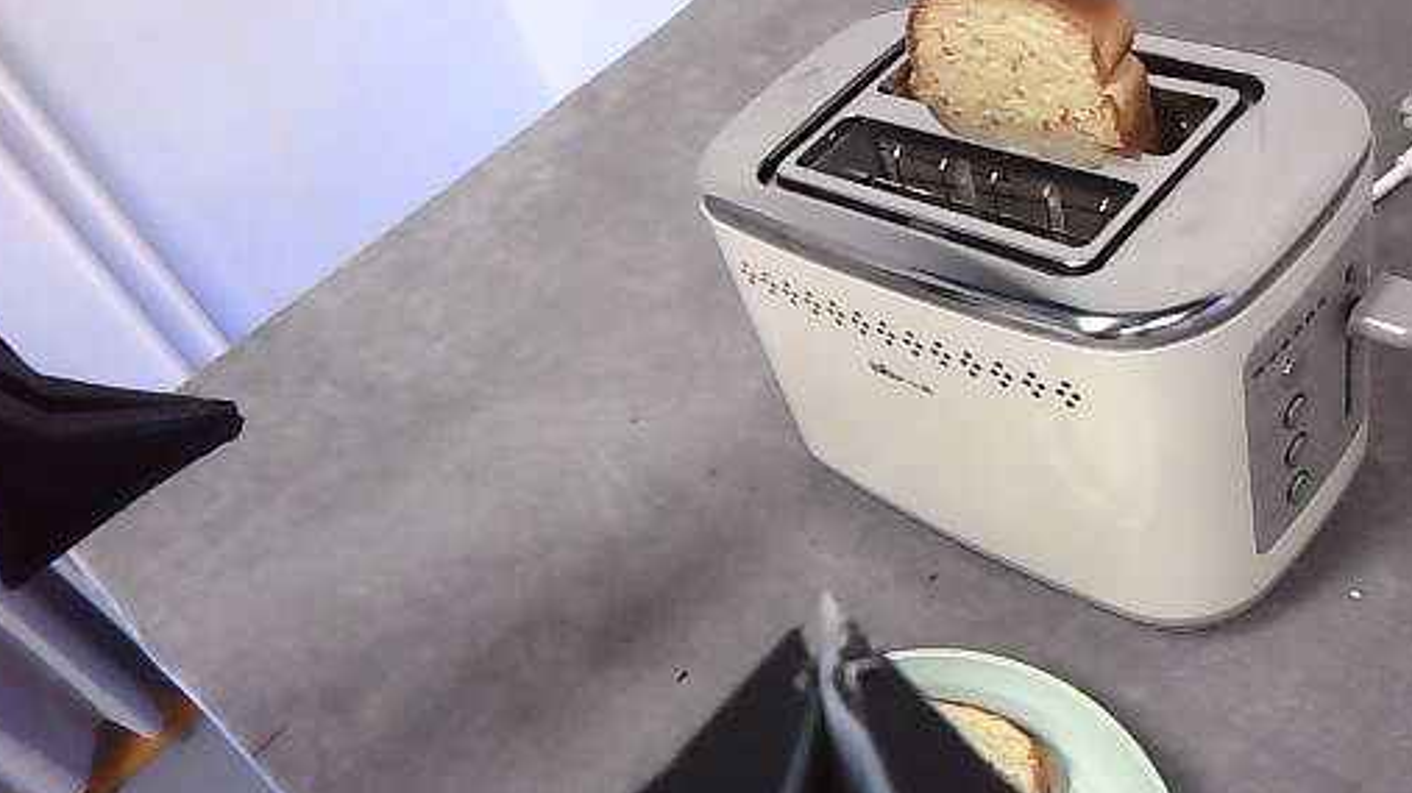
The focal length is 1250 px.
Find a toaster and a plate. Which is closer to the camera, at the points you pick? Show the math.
Toaster: at (1029, 368), depth: about 42.3 cm
Plate: at (1126, 786), depth: about 47.2 cm
Comparison: 42.3 < 47.2
Answer: toaster
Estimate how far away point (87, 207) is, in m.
1.306
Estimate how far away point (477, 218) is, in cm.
90.6
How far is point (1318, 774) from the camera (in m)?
0.464
